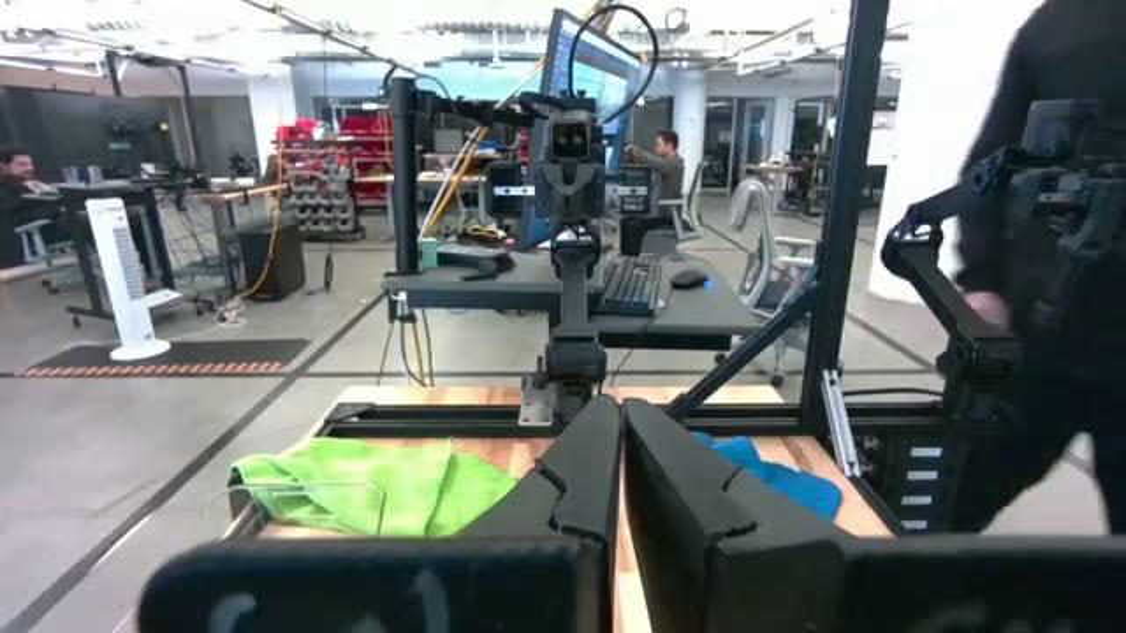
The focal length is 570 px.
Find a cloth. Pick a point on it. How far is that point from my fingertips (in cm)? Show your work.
Where the fingertips would meet: pixel (621, 423), depth ≈ 11.0 cm
Cloth: pixel (811, 491), depth ≈ 63.5 cm
Ahead = object depth - fingertip depth = 63.5 - 11.0 = 52.5 cm
Right of the fingertips ≈ 26.3 cm
Down from the fingertips ≈ 16.9 cm
Distance = √(ahead² + right² + down²) = √(52.5² + 26.3² + 16.9²) = 61.1 cm
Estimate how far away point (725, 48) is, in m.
3.929
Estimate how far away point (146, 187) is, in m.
3.469
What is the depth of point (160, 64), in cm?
404.1
